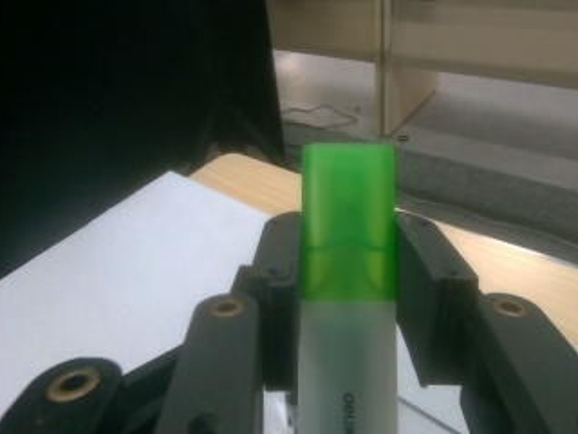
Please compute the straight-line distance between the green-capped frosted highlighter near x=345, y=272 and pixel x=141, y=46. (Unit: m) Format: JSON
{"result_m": 1.196}
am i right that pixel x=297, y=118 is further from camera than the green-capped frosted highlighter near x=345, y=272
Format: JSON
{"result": true}
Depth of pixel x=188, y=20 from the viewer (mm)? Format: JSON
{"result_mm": 1199}
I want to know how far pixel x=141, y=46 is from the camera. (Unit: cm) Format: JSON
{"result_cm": 109.5}
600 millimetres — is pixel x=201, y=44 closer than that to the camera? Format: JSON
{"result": false}
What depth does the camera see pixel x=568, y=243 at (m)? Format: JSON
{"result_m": 1.286}
